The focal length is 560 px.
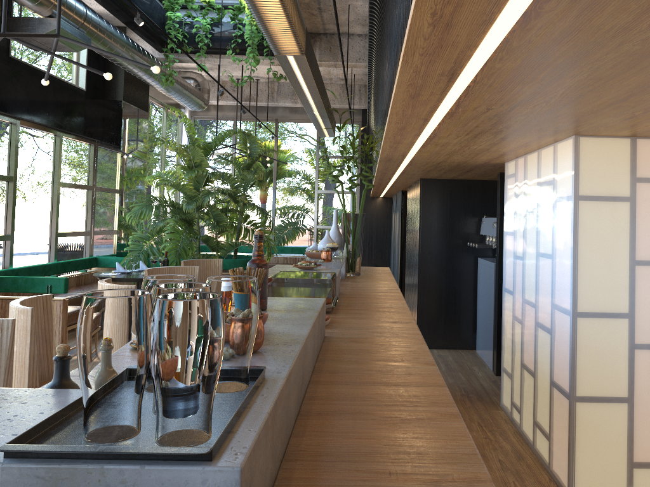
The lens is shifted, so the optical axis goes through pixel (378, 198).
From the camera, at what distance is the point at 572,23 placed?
1406mm

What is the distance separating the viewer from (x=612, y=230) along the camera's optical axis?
3159 millimetres

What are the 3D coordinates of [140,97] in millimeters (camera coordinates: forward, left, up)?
(9457, 3999, 1688)

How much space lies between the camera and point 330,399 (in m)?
1.48

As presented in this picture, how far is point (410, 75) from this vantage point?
195 centimetres

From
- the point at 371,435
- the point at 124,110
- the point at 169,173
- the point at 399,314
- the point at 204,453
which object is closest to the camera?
the point at 204,453

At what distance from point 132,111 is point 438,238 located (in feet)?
18.5

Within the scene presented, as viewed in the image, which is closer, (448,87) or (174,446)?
(174,446)

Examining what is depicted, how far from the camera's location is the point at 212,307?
2.63ft

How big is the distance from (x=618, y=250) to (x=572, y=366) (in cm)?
69

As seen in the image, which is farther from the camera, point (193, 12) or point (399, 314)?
point (193, 12)

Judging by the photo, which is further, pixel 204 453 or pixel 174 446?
pixel 174 446

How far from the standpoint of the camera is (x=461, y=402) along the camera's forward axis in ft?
15.6

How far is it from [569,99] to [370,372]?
1.34 m

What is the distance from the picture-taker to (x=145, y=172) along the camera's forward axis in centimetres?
974

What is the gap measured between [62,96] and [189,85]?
256 cm

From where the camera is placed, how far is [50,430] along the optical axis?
2.73 ft

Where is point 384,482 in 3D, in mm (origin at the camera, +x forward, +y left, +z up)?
(1019, -12, -515)

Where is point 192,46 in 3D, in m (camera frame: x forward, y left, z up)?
(8.50, 2.81, 2.29)

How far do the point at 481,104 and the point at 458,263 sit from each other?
450 centimetres

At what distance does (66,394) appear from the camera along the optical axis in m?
1.00

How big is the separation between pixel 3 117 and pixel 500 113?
629 centimetres

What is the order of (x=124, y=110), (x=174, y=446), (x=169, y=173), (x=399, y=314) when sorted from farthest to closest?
(x=169, y=173), (x=124, y=110), (x=399, y=314), (x=174, y=446)
